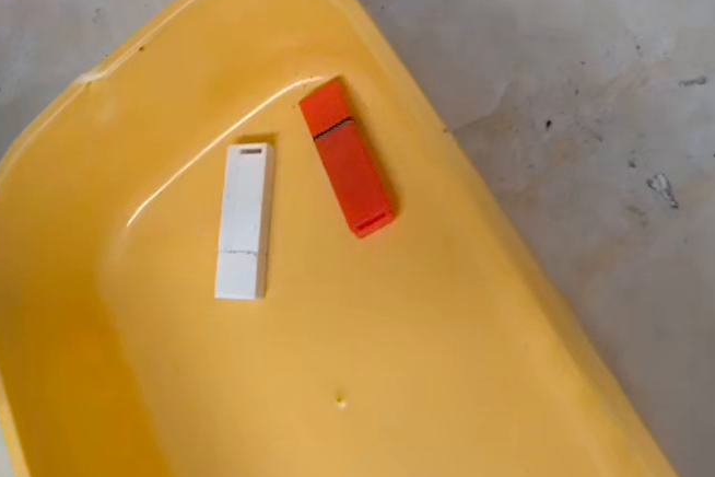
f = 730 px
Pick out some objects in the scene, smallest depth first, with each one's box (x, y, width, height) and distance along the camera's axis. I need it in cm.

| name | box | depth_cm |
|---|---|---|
| red usb stick | [300, 79, 96, 158] | 26.2 |
| white usb stick | [215, 142, 57, 159] | 27.8 |

